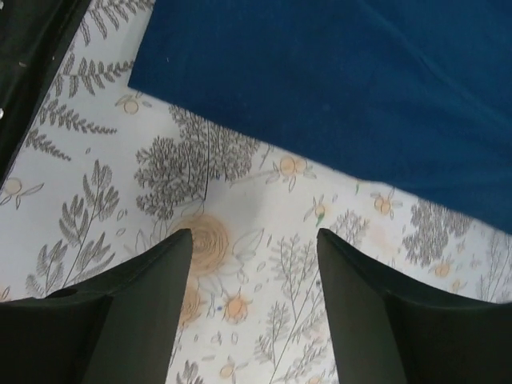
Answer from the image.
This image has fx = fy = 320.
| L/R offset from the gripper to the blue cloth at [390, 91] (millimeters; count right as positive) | 95 |
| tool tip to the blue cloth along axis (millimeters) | 116 |
